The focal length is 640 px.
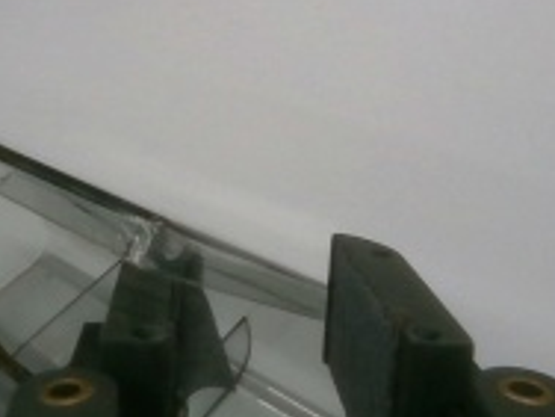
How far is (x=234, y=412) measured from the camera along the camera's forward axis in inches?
8.47

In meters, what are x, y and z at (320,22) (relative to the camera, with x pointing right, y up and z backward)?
(0.026, 0.120, -0.429)

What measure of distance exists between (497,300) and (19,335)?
0.602 feet

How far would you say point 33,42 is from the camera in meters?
0.46

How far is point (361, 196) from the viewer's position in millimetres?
296

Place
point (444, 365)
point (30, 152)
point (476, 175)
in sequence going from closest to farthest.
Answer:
point (444, 365), point (476, 175), point (30, 152)

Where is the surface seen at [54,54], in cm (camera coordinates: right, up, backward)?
(-15.6, 10.7, -43.9)

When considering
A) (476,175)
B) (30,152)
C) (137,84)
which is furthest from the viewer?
(137,84)

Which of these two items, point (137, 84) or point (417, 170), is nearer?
point (417, 170)

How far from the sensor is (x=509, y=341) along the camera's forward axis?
0.23 metres

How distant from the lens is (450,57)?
38.2 centimetres

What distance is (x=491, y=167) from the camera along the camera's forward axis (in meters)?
0.30

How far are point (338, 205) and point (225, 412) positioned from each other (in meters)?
0.11

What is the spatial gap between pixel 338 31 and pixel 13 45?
0.23 metres

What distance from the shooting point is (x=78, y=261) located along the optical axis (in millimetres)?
274

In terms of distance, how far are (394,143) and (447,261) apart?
0.08 meters

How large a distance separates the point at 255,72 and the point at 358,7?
0.10 m

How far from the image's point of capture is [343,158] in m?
0.32

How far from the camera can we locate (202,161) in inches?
12.73

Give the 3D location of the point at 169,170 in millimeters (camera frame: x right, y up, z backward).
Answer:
(-55, 19, -320)

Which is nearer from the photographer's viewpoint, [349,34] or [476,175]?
[476,175]

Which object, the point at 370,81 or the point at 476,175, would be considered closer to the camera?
the point at 476,175

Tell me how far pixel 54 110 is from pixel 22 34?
13.0cm
